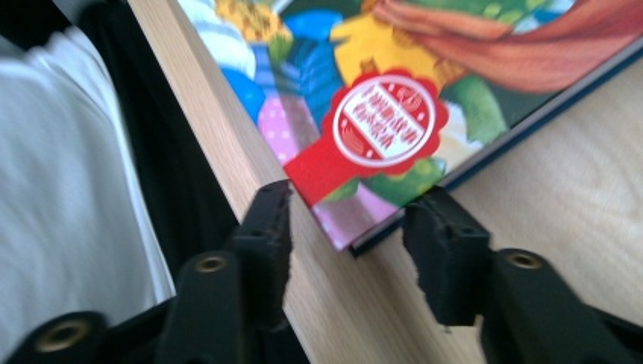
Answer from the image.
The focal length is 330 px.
Compare the depth of the spot at <216, 81> and the white sleeve at <67, 188>. Which is farther?
the white sleeve at <67, 188>
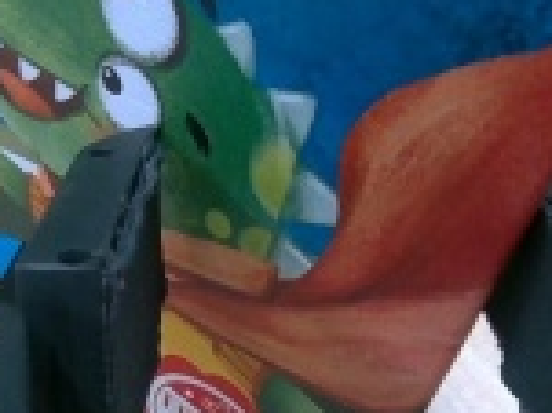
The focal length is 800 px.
Compare the depth of the spot at <60, 316> and the spot at <199, 356>. Which is farther?
the spot at <199, 356>
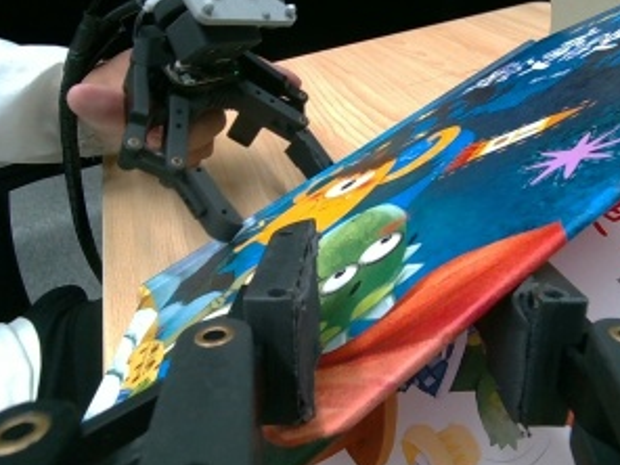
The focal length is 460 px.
Compare the depth of the spot at <558, 386> and the spot at <47, 275>. Which is farther?
the spot at <47, 275>
